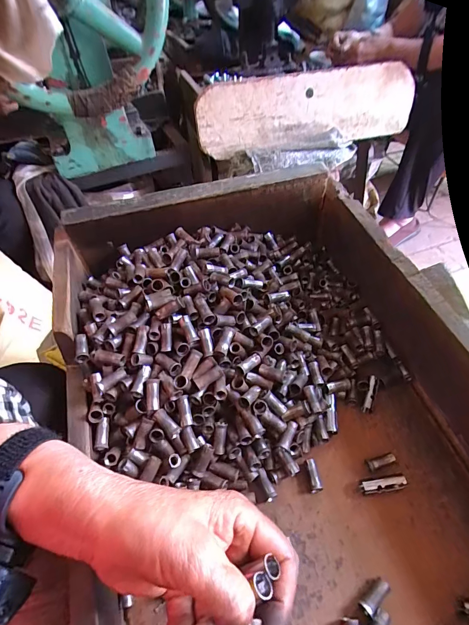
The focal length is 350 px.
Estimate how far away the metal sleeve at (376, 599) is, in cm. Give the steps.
Edge pixels: (386, 582), (364, 615)
True size: about 2.9 cm
Size in pixels = sqrt((386 - 364)^2 + (615 - 582)^2) = 40 px
Distance = focal length * true size / size in pixels = 350 * 2.9 / 40 = 25.4 cm
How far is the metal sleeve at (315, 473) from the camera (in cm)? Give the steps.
Edge pixels: (309, 458), (317, 492)
True size: about 3.0 cm
Size in pixels = sqrt((317 - 309)^2 + (492 - 458)^2) = 35 px
Distance = focal length * true size / size in pixels = 350 * 3.0 / 35 = 30.0 cm
